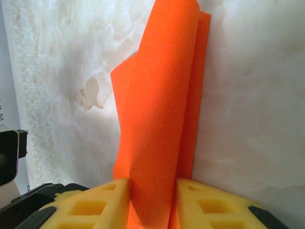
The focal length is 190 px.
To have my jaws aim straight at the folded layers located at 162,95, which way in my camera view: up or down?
Up
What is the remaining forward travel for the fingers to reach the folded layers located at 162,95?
0.8 cm
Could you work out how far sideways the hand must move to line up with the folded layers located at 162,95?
0.4 cm to the right
